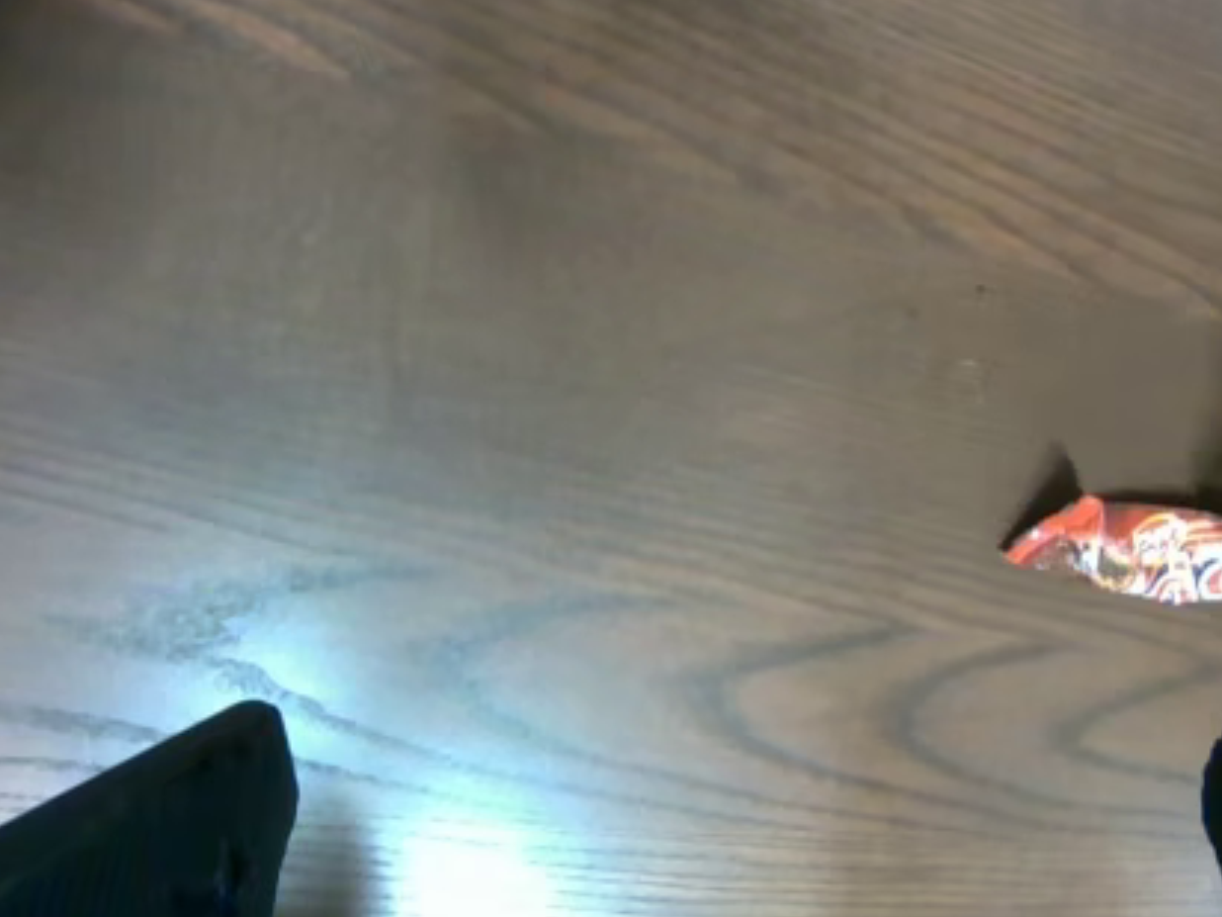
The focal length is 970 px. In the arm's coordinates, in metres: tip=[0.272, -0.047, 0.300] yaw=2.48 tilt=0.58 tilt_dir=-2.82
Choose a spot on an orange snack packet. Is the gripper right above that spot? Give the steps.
Orange snack packet: pixel (1155, 550)
Going straight down, the gripper lands at: (475, 509)
Gap right in the image ~ 0.315 m
Gap up in the image ~ -0.024 m
Image right, in the arm's axes = (cos(yaw), sin(yaw)) = (cos(2.48), sin(2.48)) = (-0.789, 0.614)
Image up, in the arm's axes = (-sin(yaw), cos(yaw)) = (-0.614, -0.789)
Move = gap right * image right + gap up * image up = 0.315 * (-0.789, 0.614) + (-0.024) * (-0.614, -0.789) = (-0.234, 0.212) m
New position = tip + move = (0.272, -0.047) + (-0.234, 0.212) = (0.038, 0.165) m
Length of the move = sqrt((-0.234)**2 + 0.212**2) = 0.316 m
Lined up (within 0.02 m)? 0.316 >= 0.02, so no
